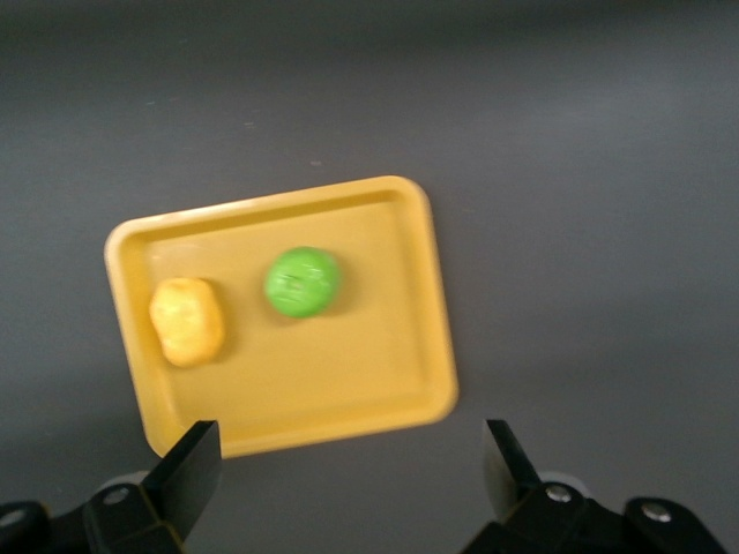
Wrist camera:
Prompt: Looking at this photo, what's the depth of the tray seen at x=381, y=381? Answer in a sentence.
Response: It's about 49.9 centimeters away.

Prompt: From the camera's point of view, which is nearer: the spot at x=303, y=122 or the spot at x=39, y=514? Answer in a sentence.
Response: The spot at x=39, y=514 sits closer.

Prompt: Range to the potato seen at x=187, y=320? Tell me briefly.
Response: Estimated at 43.2 centimeters.

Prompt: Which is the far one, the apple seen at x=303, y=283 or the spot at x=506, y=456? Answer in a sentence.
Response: The apple seen at x=303, y=283 is the farther one.

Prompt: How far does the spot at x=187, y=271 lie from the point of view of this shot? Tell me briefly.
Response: Around 48.2 centimeters.

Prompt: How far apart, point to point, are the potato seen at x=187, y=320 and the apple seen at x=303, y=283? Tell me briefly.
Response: Roughly 12.0 centimeters.

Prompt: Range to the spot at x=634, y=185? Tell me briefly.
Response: Around 49.2 centimeters.

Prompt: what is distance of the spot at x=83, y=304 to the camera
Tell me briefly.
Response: About 48.2 centimeters from the camera.

